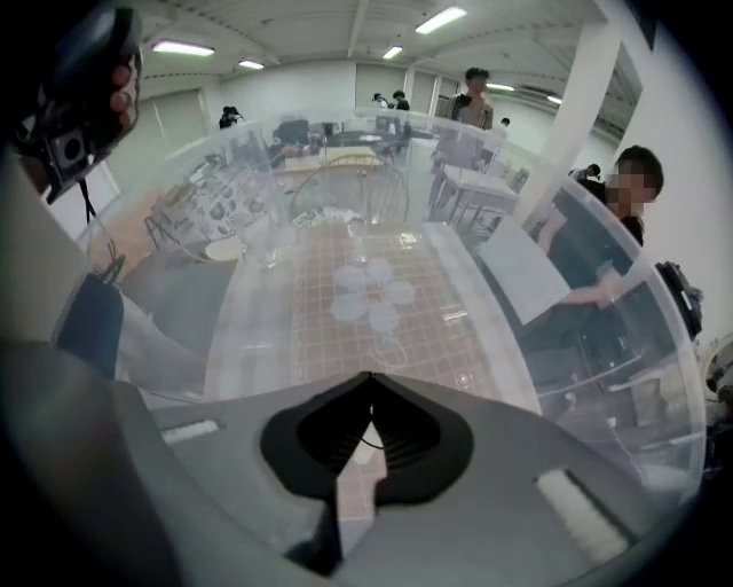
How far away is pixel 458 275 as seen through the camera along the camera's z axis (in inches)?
16.29

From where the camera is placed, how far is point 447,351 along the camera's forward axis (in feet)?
1.004

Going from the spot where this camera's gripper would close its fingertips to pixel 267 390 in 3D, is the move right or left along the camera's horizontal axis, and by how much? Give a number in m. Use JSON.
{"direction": "left", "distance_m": 0.168}

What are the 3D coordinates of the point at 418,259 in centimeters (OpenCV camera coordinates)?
(12.3, -7.8, 43.2)

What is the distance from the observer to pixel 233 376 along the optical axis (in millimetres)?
246

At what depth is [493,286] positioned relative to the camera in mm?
395

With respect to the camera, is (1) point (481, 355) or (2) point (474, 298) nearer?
(1) point (481, 355)

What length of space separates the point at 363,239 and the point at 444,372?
1.217 ft

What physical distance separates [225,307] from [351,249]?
13.01 inches

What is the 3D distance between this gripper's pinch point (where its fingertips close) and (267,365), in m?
0.254

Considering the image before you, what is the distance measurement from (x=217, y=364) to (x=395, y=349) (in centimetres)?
34.5

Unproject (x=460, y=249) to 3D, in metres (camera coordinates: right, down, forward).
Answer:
(0.267, -0.120, 0.472)

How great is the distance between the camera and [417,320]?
13.34 inches

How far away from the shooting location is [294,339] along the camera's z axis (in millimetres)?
300

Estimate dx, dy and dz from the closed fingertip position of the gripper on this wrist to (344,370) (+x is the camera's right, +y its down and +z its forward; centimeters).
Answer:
(-3.8, 8.5, 17.0)

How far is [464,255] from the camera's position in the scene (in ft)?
1.508

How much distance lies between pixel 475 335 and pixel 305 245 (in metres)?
0.460

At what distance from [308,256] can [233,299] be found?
8.13 inches

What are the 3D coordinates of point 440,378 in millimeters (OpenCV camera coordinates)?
(124, 159, 277)

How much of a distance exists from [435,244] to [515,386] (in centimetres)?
40.4

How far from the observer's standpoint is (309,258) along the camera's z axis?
0.410 m

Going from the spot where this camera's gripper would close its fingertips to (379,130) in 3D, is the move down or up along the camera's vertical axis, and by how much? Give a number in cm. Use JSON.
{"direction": "up", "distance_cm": 38.1}

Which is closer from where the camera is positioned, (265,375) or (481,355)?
(265,375)

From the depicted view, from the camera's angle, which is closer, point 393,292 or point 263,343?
point 263,343

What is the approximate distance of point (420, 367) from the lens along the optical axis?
288 millimetres
